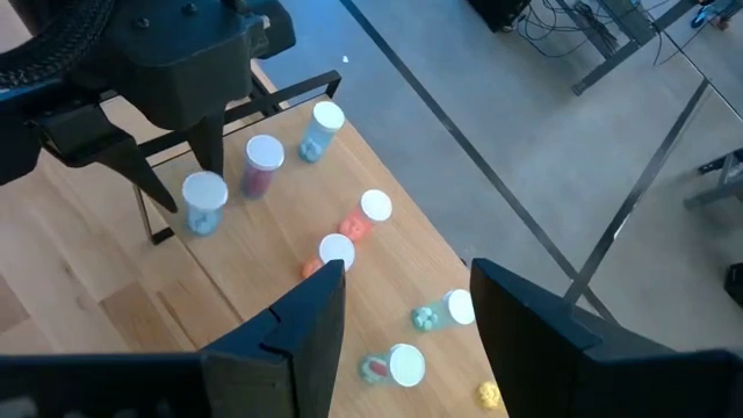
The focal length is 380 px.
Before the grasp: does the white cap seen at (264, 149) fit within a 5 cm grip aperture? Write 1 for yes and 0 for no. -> 1
